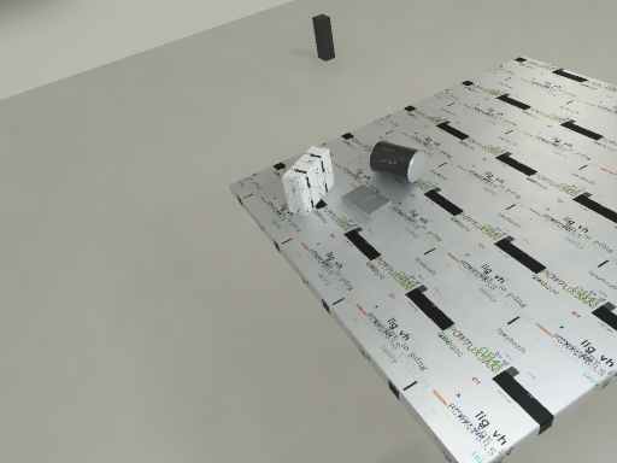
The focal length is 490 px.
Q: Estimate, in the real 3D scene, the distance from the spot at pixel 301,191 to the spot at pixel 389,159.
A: approximately 21.7 centimeters
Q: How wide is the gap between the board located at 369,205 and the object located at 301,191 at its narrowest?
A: approximately 5.1 centimeters
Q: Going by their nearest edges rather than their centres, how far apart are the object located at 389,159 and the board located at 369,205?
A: approximately 5.0 centimeters
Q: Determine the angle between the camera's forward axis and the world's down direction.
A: approximately 50°
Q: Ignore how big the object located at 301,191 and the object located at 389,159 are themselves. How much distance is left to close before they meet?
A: approximately 8.7 centimeters
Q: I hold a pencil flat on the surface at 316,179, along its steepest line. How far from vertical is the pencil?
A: approximately 0°
